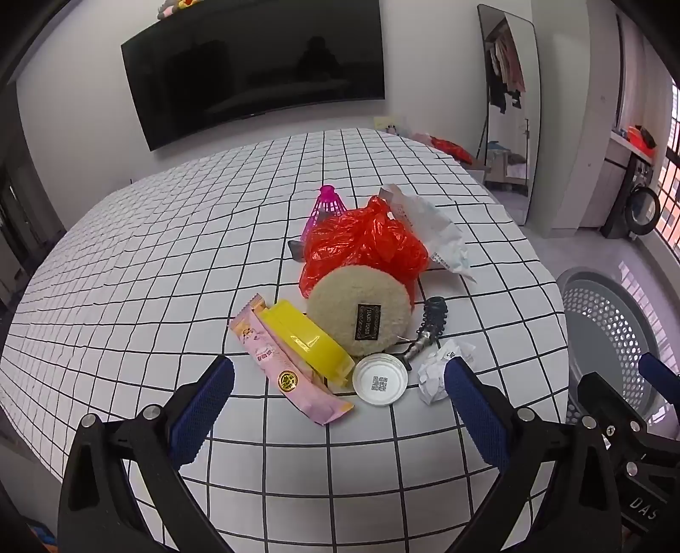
Query: Which is closer: the point at <491, 178>, the point at <355, 379>?
1. the point at <355, 379>
2. the point at <491, 178>
Result: 1
Query: Q: distance between the point at <491, 178> and the point at <302, 350>?
1. 94 cm
2. 53 cm
3. 297 cm
4. 167 cm
Result: 4
Query: which is deeper the point at <281, 303> or the point at <181, 354>
1. the point at <281, 303>
2. the point at <181, 354>
Result: 2
Query: What depth would a depth sensor at the camera report for the point at <302, 350>?
1. 8 cm
2. 14 cm
3. 5 cm
Result: 2
Query: What is the depth value of the point at <363, 79>?
1. 61 cm
2. 103 cm
Result: 2
Query: What depth does the camera see the point at <433, 211> at?
1. 19 cm
2. 11 cm
3. 33 cm
4. 56 cm
Result: 1
Query: How distant is the point at <281, 303> from the point at <363, 79>?
1. 69 cm
2. 138 cm
3. 34 cm
Result: 2
Query: Now find how far the point at <433, 211> is from the point at <355, 379>.
1. 14 cm
2. 8 cm
Result: 1
